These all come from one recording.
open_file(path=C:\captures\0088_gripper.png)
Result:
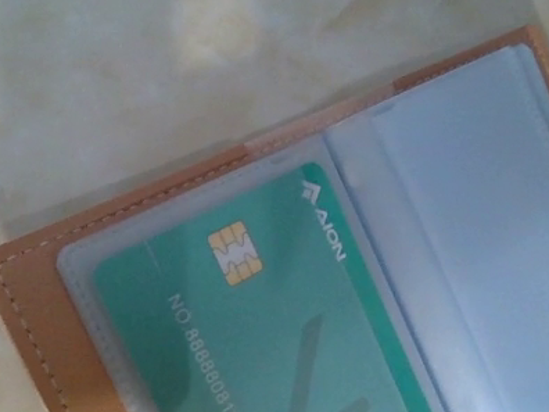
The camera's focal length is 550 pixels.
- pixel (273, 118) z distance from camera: 12.7 centimeters
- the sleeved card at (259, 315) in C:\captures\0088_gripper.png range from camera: 10.8 centimeters
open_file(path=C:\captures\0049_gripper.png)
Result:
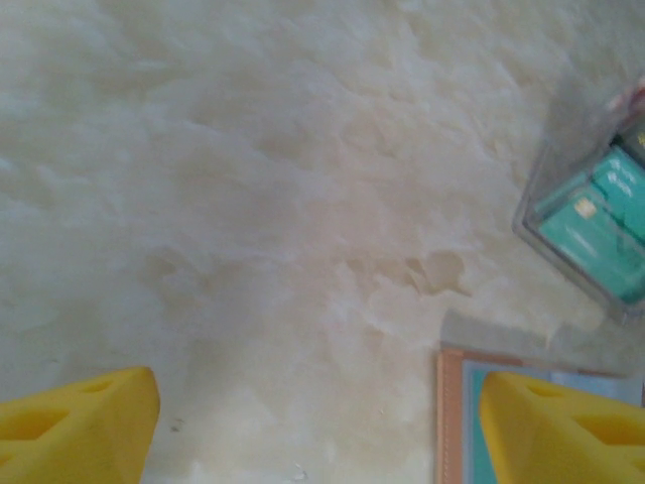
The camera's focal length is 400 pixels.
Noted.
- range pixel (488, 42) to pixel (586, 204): 15.4 centimeters
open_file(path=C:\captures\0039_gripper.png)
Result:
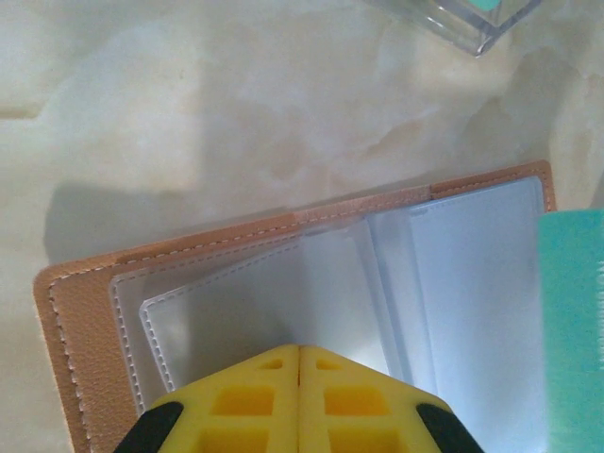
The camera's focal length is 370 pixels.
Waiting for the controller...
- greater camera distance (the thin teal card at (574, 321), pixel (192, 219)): the thin teal card at (574, 321)
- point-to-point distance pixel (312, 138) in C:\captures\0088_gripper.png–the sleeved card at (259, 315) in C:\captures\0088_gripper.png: 4.2 centimeters
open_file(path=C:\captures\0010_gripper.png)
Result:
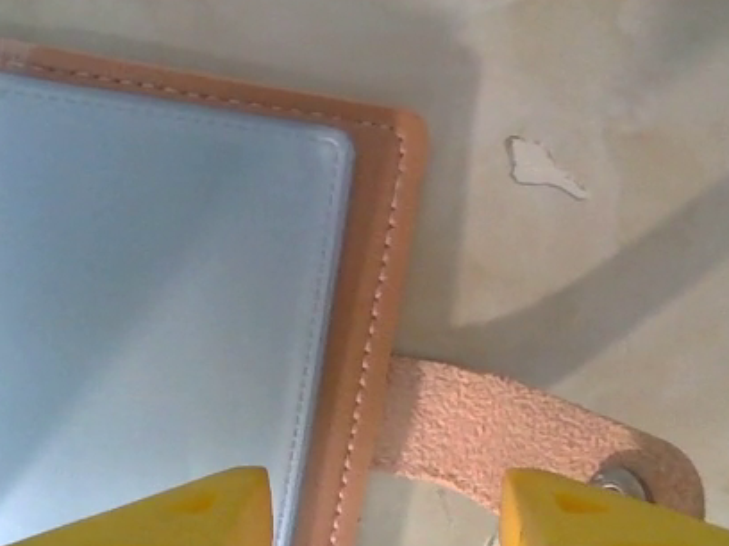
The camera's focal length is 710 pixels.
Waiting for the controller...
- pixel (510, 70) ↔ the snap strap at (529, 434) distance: 6.4 centimeters
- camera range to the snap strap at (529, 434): 12.6 centimeters
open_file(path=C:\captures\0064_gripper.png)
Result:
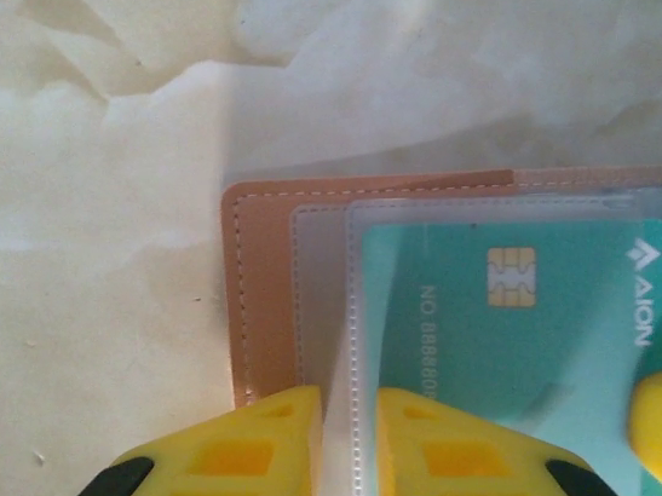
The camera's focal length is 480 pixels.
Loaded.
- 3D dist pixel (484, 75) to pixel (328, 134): 4.0 centimeters
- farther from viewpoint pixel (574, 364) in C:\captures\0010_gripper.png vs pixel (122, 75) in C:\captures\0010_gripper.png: pixel (574, 364) in C:\captures\0010_gripper.png
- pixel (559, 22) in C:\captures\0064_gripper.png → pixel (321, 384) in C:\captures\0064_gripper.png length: 10.1 centimeters
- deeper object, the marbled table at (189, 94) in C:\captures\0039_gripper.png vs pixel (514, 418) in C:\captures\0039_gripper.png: pixel (514, 418) in C:\captures\0039_gripper.png
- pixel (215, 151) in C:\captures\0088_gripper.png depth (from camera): 11.9 centimeters
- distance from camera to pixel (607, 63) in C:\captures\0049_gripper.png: 36.5 centimeters
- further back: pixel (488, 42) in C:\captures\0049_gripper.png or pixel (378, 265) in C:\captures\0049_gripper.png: pixel (488, 42) in C:\captures\0049_gripper.png
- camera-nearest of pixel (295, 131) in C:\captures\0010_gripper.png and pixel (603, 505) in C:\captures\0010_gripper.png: pixel (603, 505) in C:\captures\0010_gripper.png
